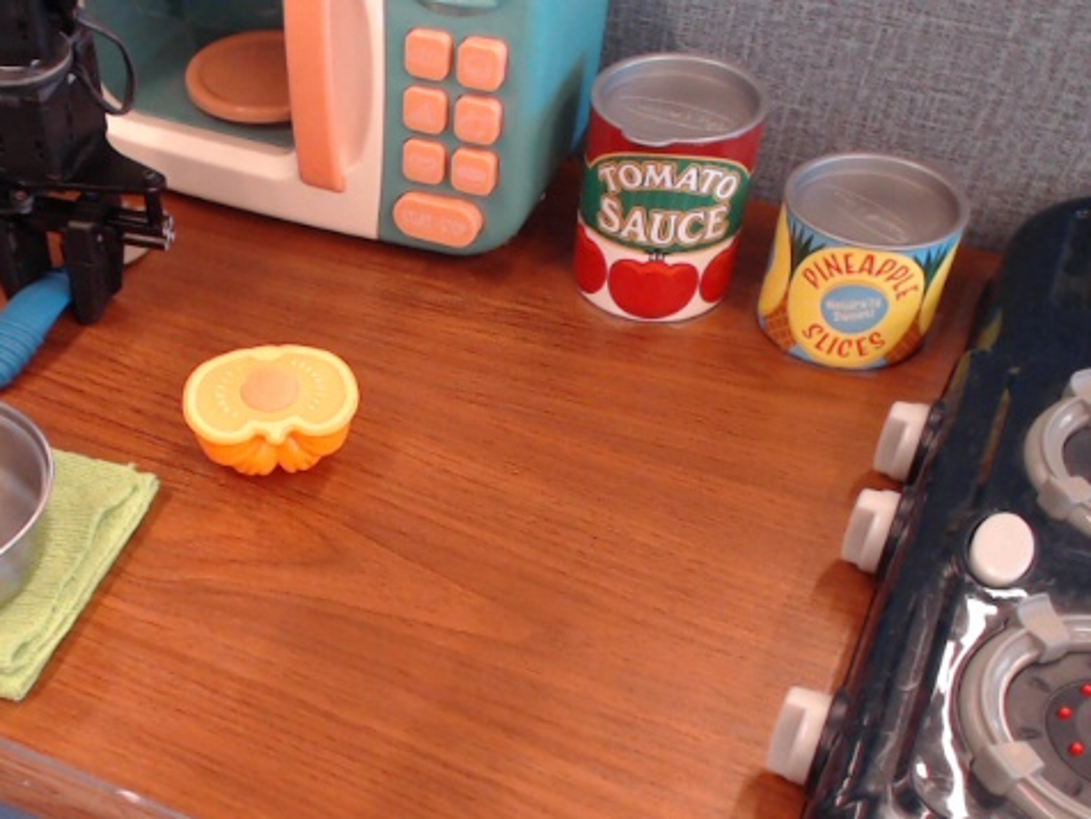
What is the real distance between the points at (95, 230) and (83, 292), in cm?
3.3
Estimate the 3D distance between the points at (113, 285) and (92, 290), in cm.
2.6
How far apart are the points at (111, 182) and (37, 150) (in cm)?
2.9
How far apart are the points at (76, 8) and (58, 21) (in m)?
0.01
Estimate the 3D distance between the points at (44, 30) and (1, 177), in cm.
6.6
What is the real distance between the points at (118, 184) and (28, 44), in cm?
6.0
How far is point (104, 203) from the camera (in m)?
0.54
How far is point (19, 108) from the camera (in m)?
0.51
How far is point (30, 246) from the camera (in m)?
0.58
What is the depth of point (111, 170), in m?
0.54
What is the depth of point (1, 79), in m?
0.49
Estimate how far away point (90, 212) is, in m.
0.54
